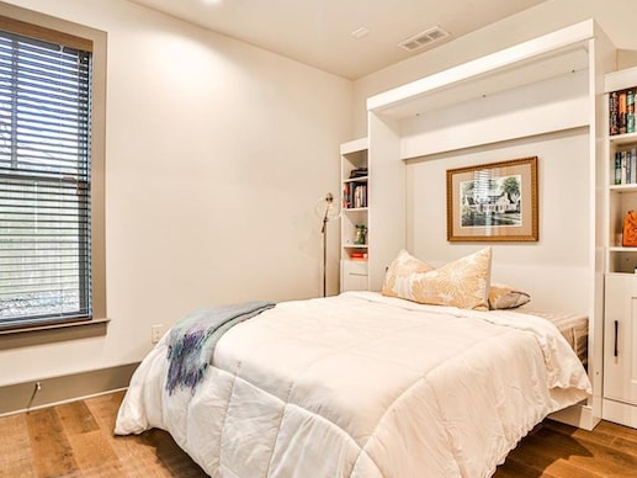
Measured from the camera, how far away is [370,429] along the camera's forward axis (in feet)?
3.91

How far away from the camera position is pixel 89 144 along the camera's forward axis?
2873mm

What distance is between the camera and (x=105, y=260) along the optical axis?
2914 millimetres

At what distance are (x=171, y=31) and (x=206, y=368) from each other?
268cm

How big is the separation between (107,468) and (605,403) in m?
2.74

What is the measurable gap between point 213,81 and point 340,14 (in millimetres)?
1154

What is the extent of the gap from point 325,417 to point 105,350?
2.28 m

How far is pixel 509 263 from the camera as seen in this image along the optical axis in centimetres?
320

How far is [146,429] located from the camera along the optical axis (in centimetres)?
227

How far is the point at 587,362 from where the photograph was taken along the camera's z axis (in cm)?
240

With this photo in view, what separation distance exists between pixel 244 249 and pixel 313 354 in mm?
2176

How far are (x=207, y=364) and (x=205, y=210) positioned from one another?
5.93 feet

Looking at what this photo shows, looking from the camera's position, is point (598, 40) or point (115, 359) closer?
point (598, 40)

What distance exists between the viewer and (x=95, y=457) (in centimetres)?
202

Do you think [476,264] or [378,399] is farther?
[476,264]

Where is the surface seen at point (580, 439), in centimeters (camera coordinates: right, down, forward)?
(142, 109, 223)

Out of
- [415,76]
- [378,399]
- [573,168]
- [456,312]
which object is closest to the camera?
[378,399]

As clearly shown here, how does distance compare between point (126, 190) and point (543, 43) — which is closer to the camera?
point (543, 43)

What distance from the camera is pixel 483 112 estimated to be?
3307 mm

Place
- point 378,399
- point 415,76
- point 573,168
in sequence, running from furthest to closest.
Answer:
point 415,76 > point 573,168 > point 378,399

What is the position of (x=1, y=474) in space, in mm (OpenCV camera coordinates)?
(-1463, 1090, 1890)

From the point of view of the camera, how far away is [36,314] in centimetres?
272

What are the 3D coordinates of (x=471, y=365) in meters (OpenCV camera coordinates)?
(0.59, 0.49, 1.60)
